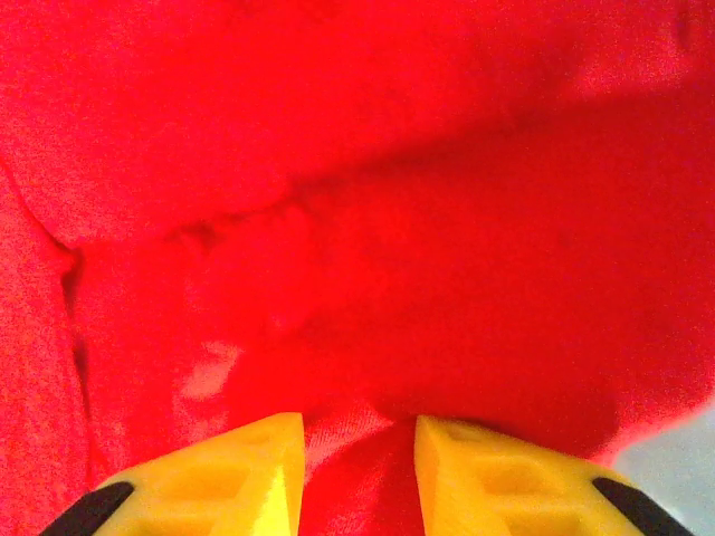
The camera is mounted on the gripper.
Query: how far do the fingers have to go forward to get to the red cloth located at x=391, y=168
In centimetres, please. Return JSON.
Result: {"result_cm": 1.9}
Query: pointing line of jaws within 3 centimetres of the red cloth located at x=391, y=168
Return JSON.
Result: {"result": false}
